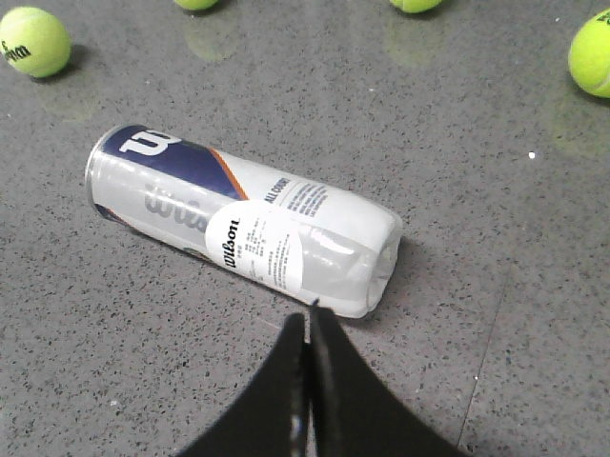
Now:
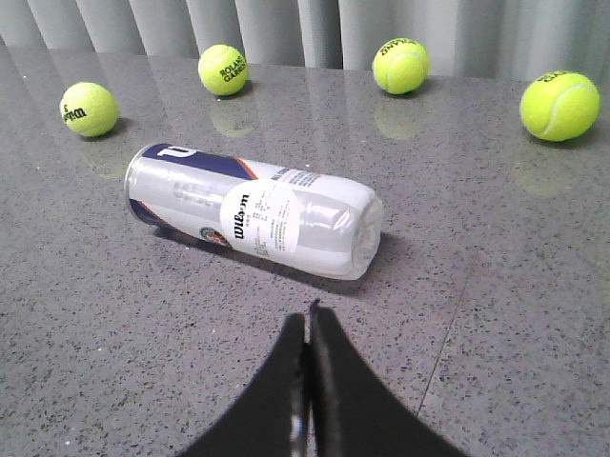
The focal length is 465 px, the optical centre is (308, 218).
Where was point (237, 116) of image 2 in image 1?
[216, 44]
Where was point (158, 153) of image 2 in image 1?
[121, 148]
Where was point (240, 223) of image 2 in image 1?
[231, 253]
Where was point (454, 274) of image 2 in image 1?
[483, 300]
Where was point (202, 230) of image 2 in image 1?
[186, 249]
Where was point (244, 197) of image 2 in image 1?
[233, 224]
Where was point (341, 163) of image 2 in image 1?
[346, 124]
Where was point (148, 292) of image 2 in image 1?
[131, 316]
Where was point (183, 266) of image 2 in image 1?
[168, 278]
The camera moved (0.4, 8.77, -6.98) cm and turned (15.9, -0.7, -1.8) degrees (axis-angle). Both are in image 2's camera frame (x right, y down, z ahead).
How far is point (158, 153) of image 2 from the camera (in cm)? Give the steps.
Same point in image 1: (121, 148)
Lens distortion: small
Without the rotation = (121, 148) rotated by (-15.9, 0.7, 1.8) degrees = (129, 272)
Parallax in y = 272 - 153 = 119 px
Pixels from centre = 272 - 218 = 54 px
Depth = (focal length * move down - pixels from centre * move ahead) / parallax = (465 * 8.77 - 54 * (-6.98)) / 119 = (4078.05 - (-376.92)) / 119 = 4454.97 / 119 = 37.4 cm
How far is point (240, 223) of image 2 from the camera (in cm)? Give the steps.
Same point in image 1: (231, 253)
Lens distortion: small
Without the rotation = (231, 253) rotated by (-15.9, 0.7, 1.8) degrees = (229, 386)
Parallax in y = 386 - 223 = 163 px
Pixels from centre = 386 - 218 = 168 px
Depth = (focal length * move down - pixels from centre * move ahead) / parallax = (465 * 8.77 - 168 * (-6.98)) / 163 = (4078.05 - (-1172.64)) / 163 = 5250.69 / 163 = 32.2 cm
